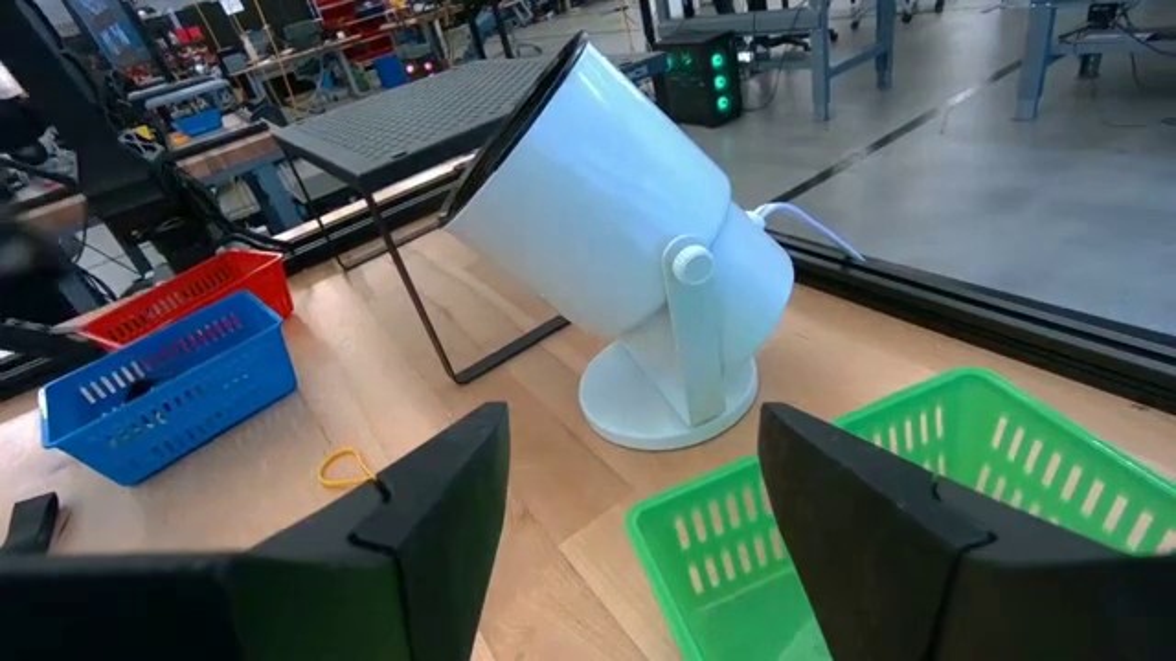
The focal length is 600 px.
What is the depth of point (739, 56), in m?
3.384
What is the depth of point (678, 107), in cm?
339.8
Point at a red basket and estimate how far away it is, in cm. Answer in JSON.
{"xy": [177, 294], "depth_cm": 57.6}
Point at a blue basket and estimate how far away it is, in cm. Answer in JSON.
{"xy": [129, 425], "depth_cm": 38.0}
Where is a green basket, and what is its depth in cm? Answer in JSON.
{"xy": [961, 423], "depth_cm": 23.6}
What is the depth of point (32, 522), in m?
0.380
